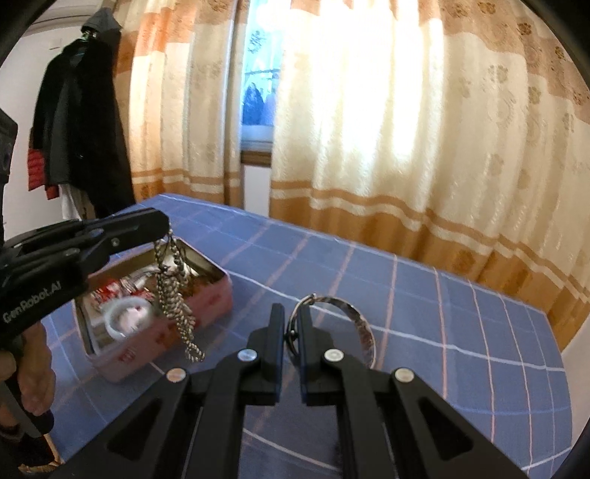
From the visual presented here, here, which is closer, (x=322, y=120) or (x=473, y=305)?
(x=473, y=305)

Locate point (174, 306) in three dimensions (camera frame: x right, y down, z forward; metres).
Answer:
(-0.085, 0.047, 0.142)

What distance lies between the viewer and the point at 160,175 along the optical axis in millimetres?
1038

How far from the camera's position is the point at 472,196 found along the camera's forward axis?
567mm

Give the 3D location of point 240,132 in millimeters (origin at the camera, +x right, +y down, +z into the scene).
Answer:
(-219, -440, 848)

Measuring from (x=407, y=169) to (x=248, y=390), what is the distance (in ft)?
2.591

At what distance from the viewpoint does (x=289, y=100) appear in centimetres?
66.7

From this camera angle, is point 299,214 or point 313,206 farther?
point 299,214

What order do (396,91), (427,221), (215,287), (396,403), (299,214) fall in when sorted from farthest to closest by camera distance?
(299,214) → (427,221) → (396,91) → (215,287) → (396,403)

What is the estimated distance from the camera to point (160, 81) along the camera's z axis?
0.795 meters

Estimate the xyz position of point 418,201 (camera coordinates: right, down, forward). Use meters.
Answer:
(0.392, -0.126, 0.650)

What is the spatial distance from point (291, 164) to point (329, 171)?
0.154 m

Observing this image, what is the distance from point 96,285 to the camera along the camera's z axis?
23.7cm

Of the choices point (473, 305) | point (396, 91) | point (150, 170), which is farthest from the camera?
point (150, 170)

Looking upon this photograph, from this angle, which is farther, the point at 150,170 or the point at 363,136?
the point at 150,170

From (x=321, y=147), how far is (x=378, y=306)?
0.527 metres

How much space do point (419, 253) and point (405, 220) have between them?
134mm

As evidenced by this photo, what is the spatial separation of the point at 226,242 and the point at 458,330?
0.432m

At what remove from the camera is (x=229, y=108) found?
76.7 cm

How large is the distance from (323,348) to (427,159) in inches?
27.32

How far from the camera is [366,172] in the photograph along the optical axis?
2.223 ft

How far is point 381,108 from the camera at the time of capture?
0.579m

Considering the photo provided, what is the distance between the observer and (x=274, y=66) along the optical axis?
3.985 feet
